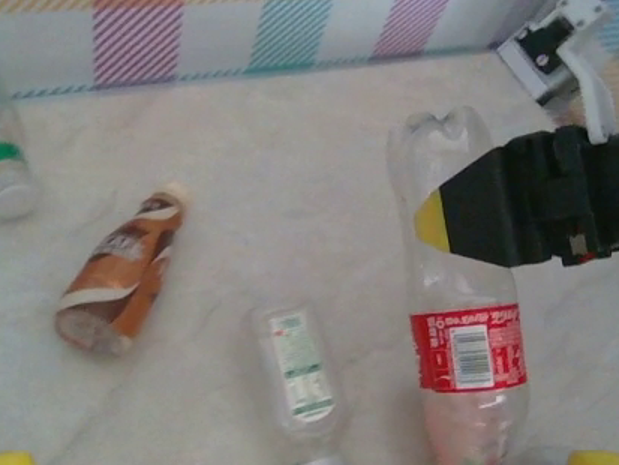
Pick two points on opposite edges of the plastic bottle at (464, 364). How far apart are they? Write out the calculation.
Real span: about 5.8 cm
Edge pixels: (420, 371), (522, 357)
Apparent span = sqrt((522 - 420)^2 + (371 - 357)^2) = 103 px
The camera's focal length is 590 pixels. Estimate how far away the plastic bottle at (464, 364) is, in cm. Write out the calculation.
Depth = focal length * real span / apparent span = 590 * 5.8 / 103 = 33.2 cm
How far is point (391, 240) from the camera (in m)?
0.59
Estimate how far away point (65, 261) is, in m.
0.48
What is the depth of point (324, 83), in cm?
68.9
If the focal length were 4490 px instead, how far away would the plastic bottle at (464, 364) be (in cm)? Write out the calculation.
Depth = focal length * real span / apparent span = 4490 * 5.8 / 103 = 252.8 cm
